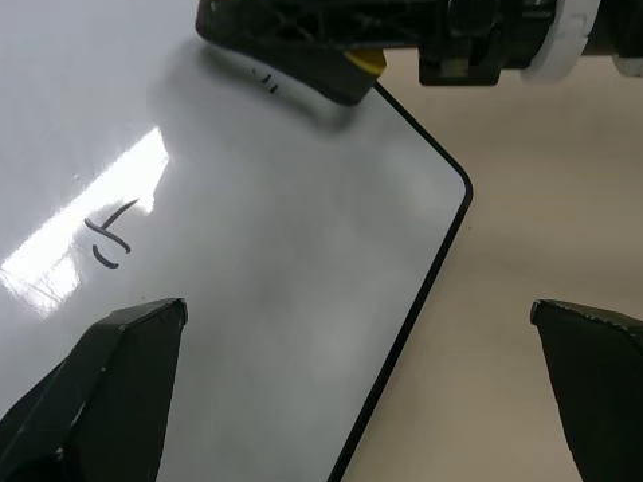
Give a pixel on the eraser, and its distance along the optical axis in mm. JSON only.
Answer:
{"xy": [267, 79], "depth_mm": 221}

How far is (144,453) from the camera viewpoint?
3.07 inches

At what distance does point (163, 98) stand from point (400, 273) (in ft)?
0.38

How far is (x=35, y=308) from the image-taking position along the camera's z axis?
0.15m

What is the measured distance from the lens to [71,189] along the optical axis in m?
0.17

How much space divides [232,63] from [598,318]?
174 millimetres

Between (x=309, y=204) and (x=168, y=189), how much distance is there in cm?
5.6

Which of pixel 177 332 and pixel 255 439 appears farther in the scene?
pixel 255 439

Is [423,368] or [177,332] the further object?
[423,368]

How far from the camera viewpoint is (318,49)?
6.93 inches

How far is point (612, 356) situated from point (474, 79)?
0.377ft

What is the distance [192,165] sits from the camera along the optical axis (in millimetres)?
189

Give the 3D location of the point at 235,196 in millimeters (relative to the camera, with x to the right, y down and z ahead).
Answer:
(-31, -16, 194)

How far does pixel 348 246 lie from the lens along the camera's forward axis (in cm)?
21.3

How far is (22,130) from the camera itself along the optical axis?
164mm

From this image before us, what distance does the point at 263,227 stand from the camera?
0.20 metres

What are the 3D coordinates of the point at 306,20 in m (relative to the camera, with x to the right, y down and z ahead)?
(-0.005, -0.067, 0.164)

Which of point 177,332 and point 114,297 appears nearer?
point 177,332
